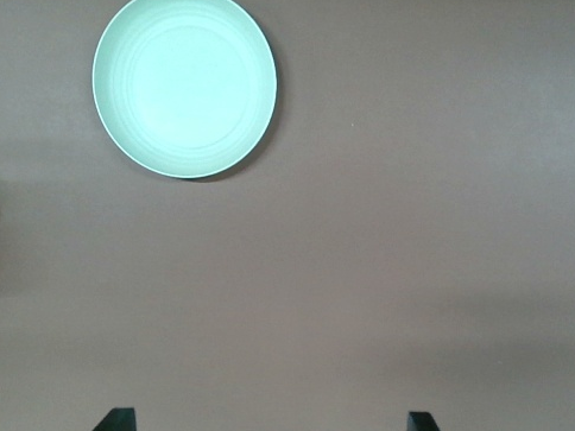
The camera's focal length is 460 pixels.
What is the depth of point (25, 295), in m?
0.631
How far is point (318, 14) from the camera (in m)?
0.567
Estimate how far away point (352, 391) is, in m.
0.642
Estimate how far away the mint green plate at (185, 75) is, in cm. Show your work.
Real size ≈ 22.7 cm
Edge pixels: (93, 81), (276, 81)
Size in pixels = 276 - 93 = 183 px
Depth = focal length × real size / size in pixels = 460 × 22.7 / 183 = 57.1 cm
